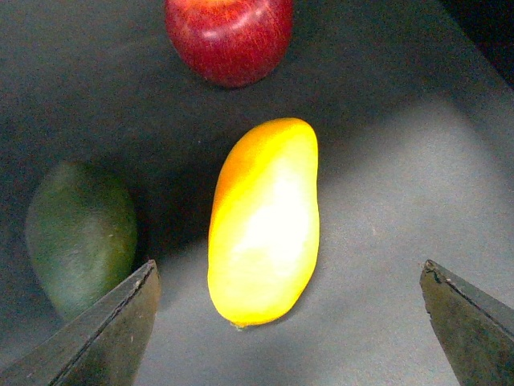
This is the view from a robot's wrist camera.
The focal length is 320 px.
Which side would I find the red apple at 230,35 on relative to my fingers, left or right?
left

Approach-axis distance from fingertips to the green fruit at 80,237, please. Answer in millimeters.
about 56 millimeters

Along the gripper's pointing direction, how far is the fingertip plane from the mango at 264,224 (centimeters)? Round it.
about 5 centimeters

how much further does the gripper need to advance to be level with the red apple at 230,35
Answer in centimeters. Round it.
about 12 centimeters

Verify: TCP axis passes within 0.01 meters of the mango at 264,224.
no

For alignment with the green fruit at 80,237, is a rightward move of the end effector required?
no

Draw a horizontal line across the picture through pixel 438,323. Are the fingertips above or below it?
above

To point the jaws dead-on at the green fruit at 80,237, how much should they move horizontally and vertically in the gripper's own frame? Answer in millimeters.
left 100 millimeters; down 31 millimeters

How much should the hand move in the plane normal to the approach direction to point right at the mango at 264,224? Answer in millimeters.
left 4 millimeters; down 20 millimeters

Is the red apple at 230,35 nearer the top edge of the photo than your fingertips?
yes

